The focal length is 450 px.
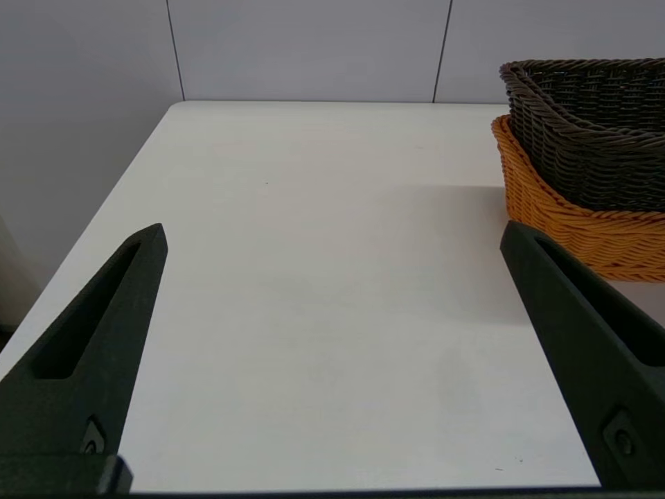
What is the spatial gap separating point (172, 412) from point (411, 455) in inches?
6.17

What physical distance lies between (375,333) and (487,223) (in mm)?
195

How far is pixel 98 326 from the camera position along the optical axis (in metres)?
0.078

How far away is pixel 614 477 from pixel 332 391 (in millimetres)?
241

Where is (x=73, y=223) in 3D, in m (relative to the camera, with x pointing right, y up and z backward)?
(-0.493, 0.050, -0.822)

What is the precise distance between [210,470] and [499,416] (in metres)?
0.191

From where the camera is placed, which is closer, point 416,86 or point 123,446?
point 123,446

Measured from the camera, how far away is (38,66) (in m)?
0.627

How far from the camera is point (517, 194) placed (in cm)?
42.1

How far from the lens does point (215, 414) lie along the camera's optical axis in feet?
0.950

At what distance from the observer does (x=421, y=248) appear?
1.422 ft

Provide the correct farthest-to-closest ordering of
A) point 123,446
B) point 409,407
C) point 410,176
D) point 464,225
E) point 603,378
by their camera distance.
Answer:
1. point 410,176
2. point 464,225
3. point 409,407
4. point 123,446
5. point 603,378

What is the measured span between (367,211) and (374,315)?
145 millimetres

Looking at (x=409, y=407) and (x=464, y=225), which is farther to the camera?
(x=464, y=225)

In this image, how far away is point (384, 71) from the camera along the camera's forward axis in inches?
25.98

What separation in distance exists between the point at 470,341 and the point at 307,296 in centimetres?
13.4

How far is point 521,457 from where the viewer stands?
0.931 ft

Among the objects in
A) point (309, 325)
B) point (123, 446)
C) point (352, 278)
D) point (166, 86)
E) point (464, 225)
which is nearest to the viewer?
point (123, 446)

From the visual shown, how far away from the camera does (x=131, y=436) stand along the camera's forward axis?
10.77 inches

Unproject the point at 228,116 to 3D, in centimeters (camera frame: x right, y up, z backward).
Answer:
(-14.7, 18.7, -62.6)

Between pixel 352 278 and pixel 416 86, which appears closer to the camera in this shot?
pixel 352 278

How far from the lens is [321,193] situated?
0.495 m

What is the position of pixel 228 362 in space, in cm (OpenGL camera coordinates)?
(-7.6, -8.2, -32.0)
